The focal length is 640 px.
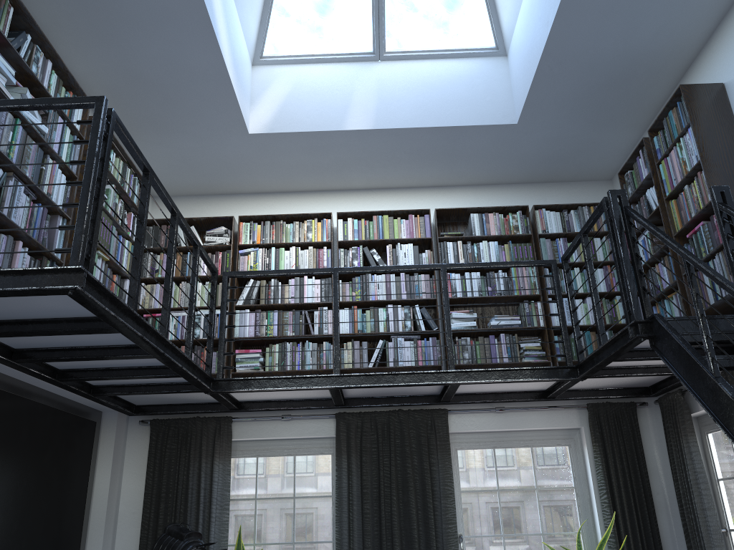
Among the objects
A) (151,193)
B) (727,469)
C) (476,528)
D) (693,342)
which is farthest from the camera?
(151,193)

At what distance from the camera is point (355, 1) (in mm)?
5237

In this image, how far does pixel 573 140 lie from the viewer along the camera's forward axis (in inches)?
218

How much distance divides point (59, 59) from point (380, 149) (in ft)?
8.67

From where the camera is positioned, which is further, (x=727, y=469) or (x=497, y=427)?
(x=497, y=427)

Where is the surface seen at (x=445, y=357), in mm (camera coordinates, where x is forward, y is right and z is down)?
(5402, 668, 921)

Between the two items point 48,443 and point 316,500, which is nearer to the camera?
point 48,443

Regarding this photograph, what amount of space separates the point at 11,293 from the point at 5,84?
4.38ft

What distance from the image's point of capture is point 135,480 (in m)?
5.20

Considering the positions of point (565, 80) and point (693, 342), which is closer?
point (693, 342)

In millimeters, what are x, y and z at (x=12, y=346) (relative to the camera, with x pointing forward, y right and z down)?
(3536, -1974, 543)

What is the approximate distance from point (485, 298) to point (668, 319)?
2.11 meters

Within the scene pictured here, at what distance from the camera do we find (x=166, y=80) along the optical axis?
181 inches

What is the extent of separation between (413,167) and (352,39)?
1250mm

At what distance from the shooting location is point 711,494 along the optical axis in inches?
177

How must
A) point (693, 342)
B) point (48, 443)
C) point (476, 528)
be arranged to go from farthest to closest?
point (476, 528) → point (48, 443) → point (693, 342)

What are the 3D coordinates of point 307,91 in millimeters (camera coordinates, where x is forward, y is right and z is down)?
(5416, -504, -1351)

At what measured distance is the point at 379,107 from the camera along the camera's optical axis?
5.34m

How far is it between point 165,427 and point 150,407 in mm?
235

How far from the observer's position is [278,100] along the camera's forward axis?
5.38 metres

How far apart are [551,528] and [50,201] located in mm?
4430

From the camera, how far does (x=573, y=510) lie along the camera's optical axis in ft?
17.0

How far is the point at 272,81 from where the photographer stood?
5.46m
